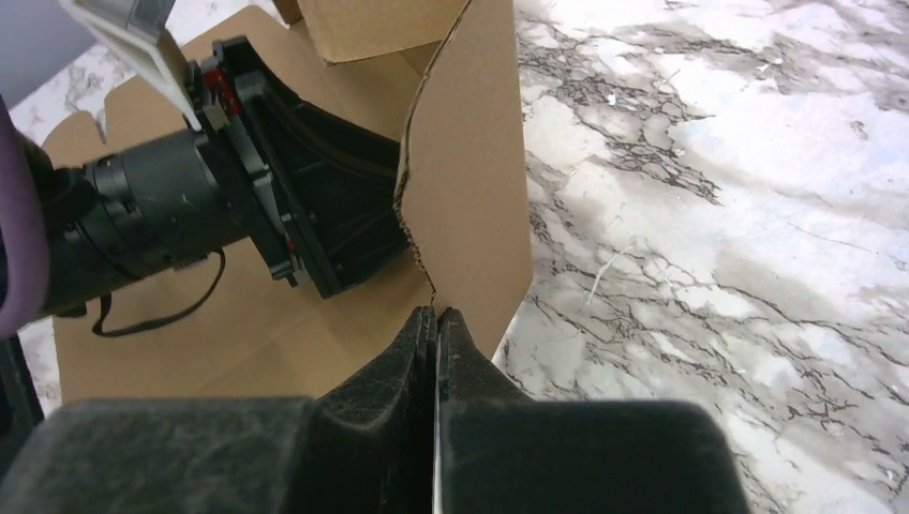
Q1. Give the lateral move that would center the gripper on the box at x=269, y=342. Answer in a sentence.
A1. Compared with the fingertips, the box at x=269, y=342 sits off to the side by 11 centimeters to the left.

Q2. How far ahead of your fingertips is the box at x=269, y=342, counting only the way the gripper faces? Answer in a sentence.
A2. The fingertips would draw even with the box at x=269, y=342 after a forward move of 6 centimeters.

